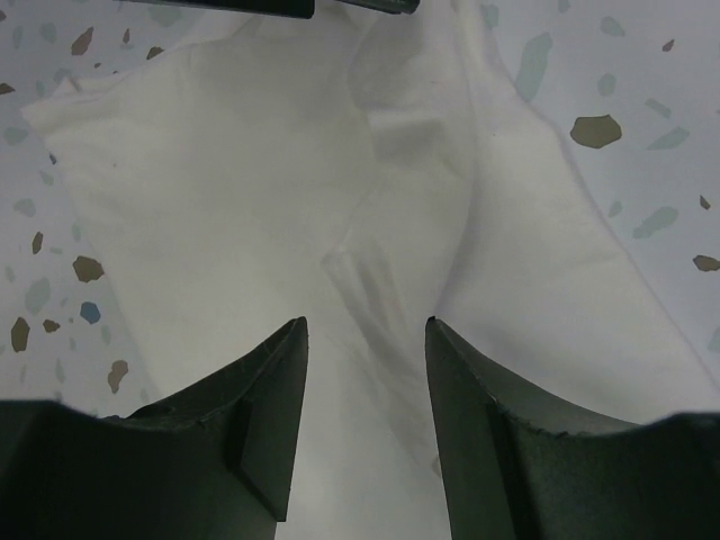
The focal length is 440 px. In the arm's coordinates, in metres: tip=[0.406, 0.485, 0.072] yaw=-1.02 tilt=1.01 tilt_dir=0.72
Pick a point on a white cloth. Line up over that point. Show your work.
White cloth: pixel (286, 169)
Spot straight below the gripper: (398, 329)
Error right in the image: about -0.055 m
Error up in the image: about 0.080 m
Image right, in the arm's axes = (cos(yaw), sin(yaw)) = (cos(-1.02), sin(-1.02)) = (0.523, -0.852)
Image up, in the arm's axes = (-sin(yaw), cos(yaw)) = (0.852, 0.523)
Move = error right * image right + error up * image up = -0.055 * (0.523, -0.852) + 0.080 * (0.852, 0.523) = (0.039, 0.089) m
Goal = tip + move = (0.406, 0.485) + (0.039, 0.089) = (0.445, 0.574) m
Length of the move = sqrt(0.039^2 + 0.089^2) = 0.097 m
Lined up before moving (within 0.02 m)? 0.097 >= 0.02, so no
